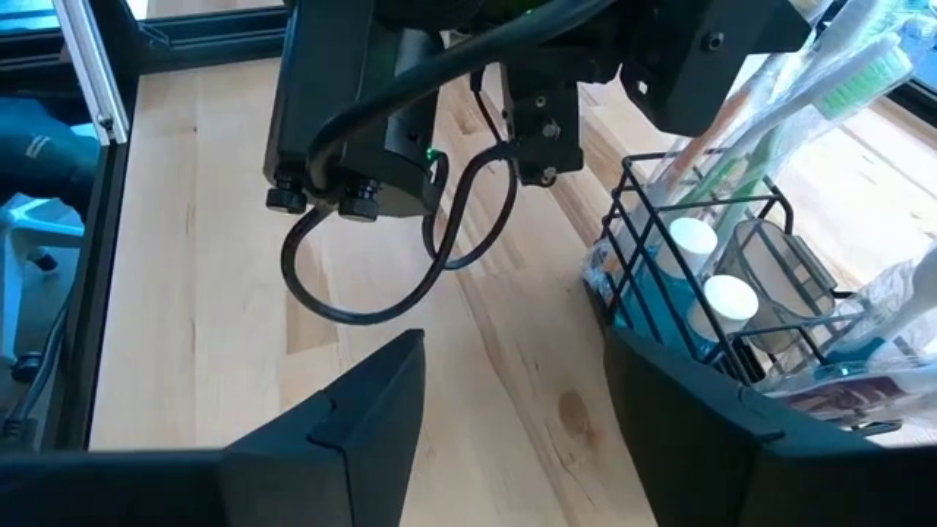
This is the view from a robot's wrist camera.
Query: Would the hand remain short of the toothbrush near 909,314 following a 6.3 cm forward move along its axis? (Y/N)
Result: N
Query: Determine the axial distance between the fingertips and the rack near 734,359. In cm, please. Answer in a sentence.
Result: Ignoring sideways offset, the rack near 734,359 is ahead of the fingertips along the gripper's pointing direction by 6.5 cm.
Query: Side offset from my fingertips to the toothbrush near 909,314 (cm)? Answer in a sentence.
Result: The side offset from the fingertips to the toothbrush near 909,314 works out to 11.7 cm to the right.
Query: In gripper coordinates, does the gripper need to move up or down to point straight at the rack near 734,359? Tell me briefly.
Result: The gripper should go down.
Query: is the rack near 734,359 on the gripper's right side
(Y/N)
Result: Y
